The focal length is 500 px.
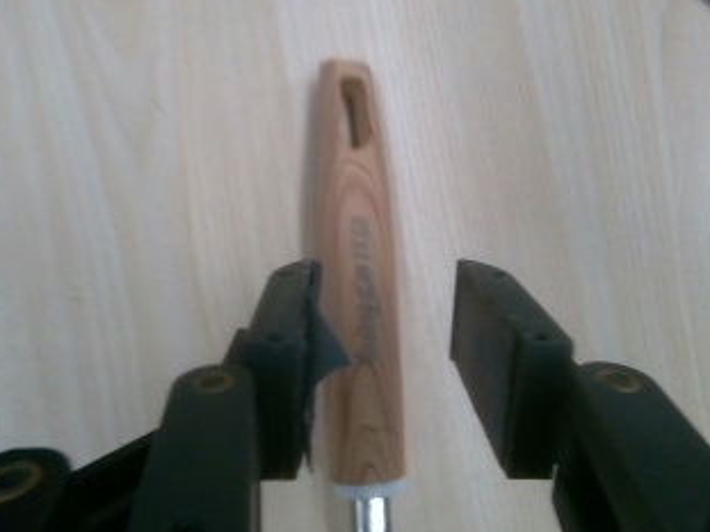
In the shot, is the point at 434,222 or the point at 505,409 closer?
the point at 505,409

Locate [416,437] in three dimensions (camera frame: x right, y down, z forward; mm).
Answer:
(19, 52, 151)

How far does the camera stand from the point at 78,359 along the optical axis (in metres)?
0.140

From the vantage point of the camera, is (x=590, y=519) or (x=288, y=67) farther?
(x=288, y=67)

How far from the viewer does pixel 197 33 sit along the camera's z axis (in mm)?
152

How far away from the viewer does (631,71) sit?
0.559ft

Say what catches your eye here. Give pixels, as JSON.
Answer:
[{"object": "light wooden utensil handle", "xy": [357, 291]}]

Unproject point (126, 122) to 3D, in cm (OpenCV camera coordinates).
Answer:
(-6.8, -4.3, 14.7)

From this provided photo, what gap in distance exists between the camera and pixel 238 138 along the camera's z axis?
151 millimetres

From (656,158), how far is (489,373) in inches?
5.05

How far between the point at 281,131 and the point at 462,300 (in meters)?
0.084

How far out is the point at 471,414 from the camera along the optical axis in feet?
0.505

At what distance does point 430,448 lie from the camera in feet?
0.497

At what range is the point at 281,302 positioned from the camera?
0.284 feet

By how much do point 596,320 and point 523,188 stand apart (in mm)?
49

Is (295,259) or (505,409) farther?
(295,259)

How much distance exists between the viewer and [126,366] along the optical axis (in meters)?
0.141

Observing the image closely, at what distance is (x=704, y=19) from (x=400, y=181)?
4.91 inches
